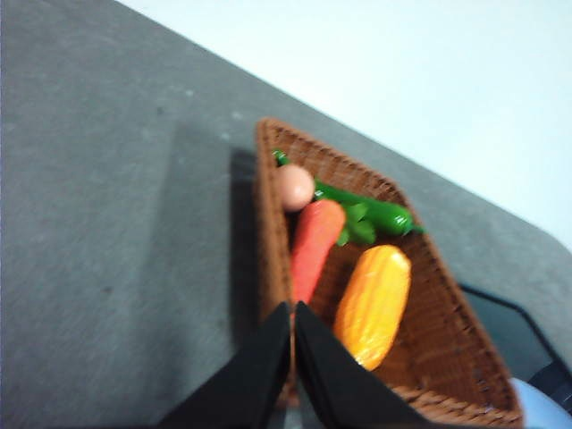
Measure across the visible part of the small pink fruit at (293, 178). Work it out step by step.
Physical size ≈ 4.5 cm
Edges: (289, 163), (302, 207)
Size in pixels = √((302 - 289)² + (207 - 163)²) = 46 px
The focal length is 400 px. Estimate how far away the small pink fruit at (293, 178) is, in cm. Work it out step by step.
Distance = focal length · physical size / size in pixels = 400 · 4.5 / 46 = 39.1 cm
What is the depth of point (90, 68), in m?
0.427
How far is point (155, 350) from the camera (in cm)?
23.2
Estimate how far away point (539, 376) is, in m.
0.458
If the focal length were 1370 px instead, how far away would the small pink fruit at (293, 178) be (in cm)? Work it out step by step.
Distance = focal length · physical size / size in pixels = 1370 · 4.5 / 46 = 134.0 cm
